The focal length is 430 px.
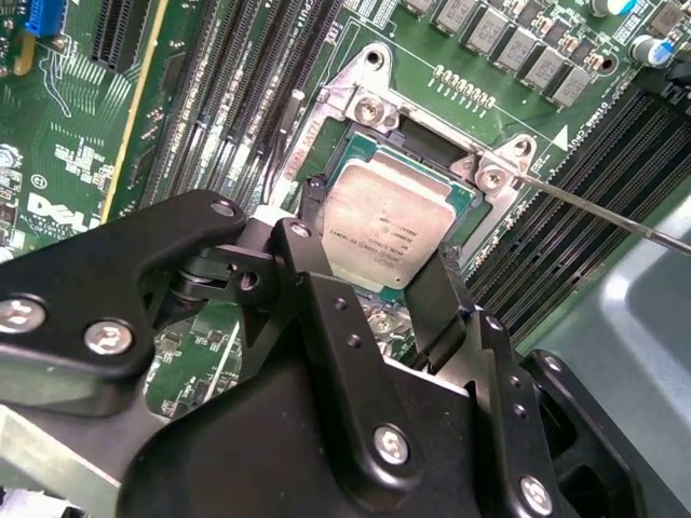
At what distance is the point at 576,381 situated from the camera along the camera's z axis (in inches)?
4.39

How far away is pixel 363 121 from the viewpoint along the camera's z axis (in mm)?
129

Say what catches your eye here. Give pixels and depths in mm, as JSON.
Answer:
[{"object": "cpu", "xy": [383, 221], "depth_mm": 143}]

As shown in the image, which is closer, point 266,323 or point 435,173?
point 266,323

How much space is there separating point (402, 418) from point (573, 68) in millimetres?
112

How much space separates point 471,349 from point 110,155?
5.05 inches

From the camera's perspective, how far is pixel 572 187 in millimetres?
145

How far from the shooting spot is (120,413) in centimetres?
6.3

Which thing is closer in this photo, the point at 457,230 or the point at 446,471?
the point at 446,471

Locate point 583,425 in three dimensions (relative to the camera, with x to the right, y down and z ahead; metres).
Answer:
(0.056, 0.040, 0.100)

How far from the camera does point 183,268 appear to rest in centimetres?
9.8

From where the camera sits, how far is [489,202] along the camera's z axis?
148 millimetres

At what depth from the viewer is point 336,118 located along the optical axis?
0.436ft

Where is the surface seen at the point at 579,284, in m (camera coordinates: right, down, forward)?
(0.092, 0.011, 0.167)

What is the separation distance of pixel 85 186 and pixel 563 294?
182mm

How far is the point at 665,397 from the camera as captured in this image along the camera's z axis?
0.431ft

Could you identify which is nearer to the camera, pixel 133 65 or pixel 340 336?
pixel 340 336

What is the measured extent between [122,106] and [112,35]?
0.077ft
